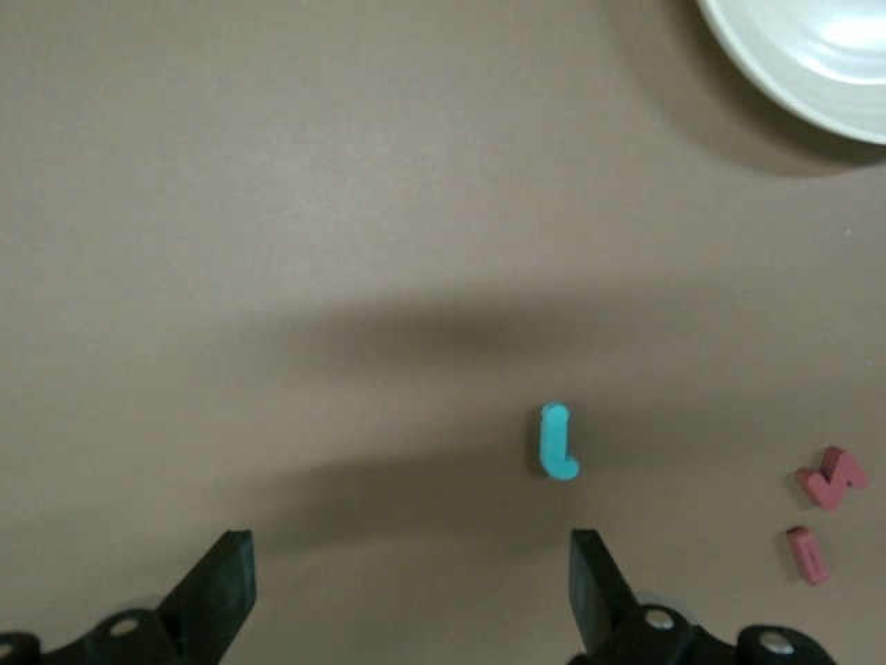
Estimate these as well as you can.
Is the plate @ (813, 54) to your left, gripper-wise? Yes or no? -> no
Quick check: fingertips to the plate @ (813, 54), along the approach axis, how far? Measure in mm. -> 64
